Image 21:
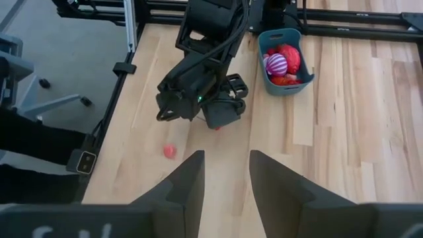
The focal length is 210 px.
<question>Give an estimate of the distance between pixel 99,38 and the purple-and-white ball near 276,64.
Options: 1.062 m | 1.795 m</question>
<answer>1.795 m</answer>
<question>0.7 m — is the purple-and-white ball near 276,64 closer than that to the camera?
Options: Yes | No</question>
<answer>Yes</answer>
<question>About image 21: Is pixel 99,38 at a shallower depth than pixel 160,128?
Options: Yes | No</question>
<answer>No</answer>
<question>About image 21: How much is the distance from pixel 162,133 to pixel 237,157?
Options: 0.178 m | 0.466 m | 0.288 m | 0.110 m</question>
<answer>0.178 m</answer>
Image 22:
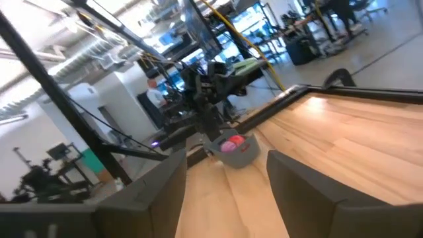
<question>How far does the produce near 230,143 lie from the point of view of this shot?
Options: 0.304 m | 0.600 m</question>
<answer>0.600 m</answer>
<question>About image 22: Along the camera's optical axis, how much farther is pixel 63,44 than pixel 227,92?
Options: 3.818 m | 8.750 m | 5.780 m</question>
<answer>3.818 m</answer>
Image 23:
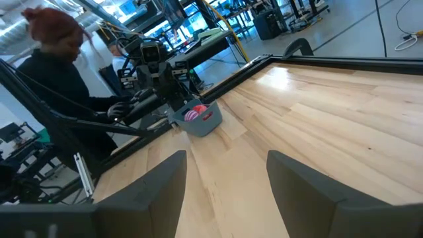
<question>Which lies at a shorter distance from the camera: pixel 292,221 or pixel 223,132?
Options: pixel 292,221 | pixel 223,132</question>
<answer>pixel 292,221</answer>
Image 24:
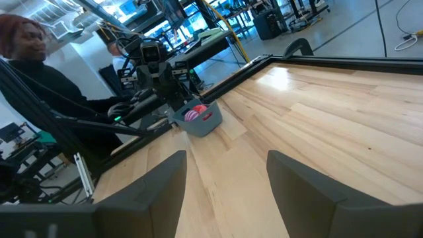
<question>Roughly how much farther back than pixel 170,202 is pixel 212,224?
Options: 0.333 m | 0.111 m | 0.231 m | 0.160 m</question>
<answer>0.231 m</answer>
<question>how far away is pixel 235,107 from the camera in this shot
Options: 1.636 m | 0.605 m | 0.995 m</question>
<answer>0.605 m</answer>
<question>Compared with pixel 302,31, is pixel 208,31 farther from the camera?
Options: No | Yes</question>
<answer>No</answer>
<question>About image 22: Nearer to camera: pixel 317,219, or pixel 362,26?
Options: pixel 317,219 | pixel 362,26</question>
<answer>pixel 317,219</answer>
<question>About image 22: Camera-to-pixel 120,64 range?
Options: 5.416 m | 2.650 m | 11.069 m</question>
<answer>5.416 m</answer>
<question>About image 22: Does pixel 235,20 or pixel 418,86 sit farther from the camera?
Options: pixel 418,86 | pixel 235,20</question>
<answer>pixel 235,20</answer>
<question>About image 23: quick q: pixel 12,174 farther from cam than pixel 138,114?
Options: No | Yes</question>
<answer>No</answer>
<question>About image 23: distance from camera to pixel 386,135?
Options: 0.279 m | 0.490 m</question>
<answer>0.279 m</answer>
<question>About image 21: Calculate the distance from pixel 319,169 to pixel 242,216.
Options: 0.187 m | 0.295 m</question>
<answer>0.187 m</answer>
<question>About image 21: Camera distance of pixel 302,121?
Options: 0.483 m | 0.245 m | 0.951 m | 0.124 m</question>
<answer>0.483 m</answer>
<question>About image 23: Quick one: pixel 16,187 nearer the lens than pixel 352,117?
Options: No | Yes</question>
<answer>No</answer>
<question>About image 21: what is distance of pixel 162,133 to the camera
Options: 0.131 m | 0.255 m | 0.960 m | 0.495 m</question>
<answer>0.495 m</answer>
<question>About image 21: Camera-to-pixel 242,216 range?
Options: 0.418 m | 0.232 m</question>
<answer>0.418 m</answer>
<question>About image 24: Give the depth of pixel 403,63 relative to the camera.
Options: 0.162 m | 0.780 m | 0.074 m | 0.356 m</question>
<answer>0.356 m</answer>
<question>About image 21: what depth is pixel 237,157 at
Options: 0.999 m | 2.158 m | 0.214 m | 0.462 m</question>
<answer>0.462 m</answer>
